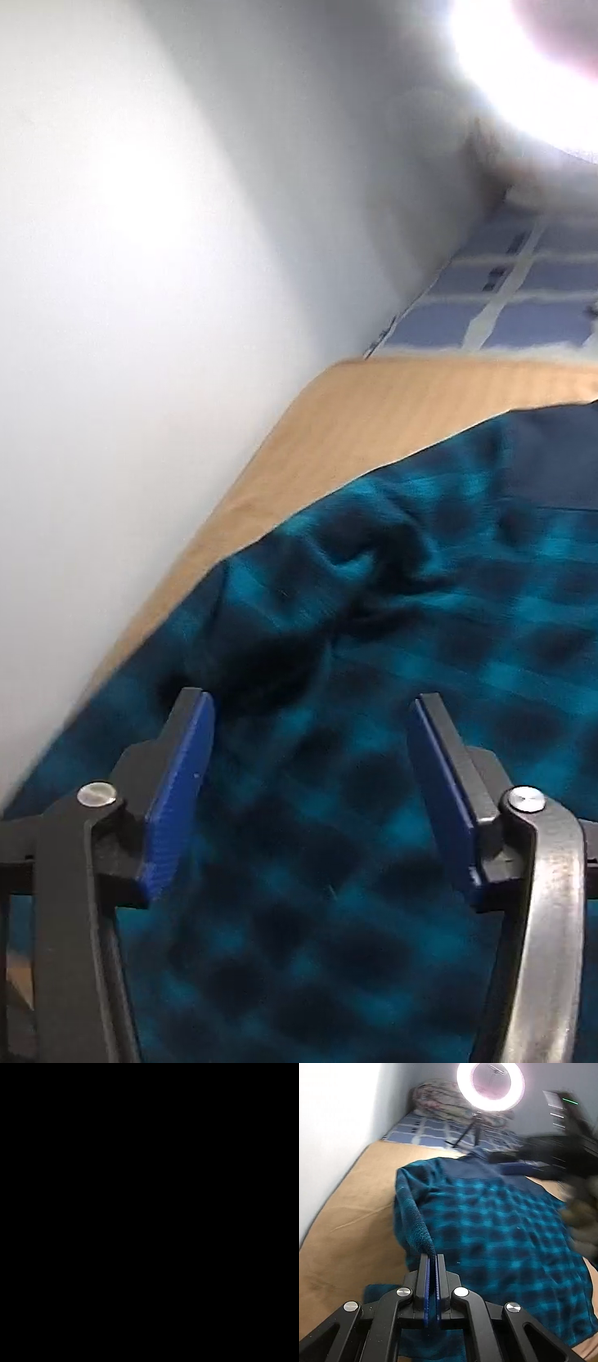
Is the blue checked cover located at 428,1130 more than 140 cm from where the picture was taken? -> No
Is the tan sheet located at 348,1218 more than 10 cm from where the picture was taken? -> Yes
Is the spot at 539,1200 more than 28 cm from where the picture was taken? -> Yes
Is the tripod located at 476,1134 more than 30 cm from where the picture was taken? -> Yes
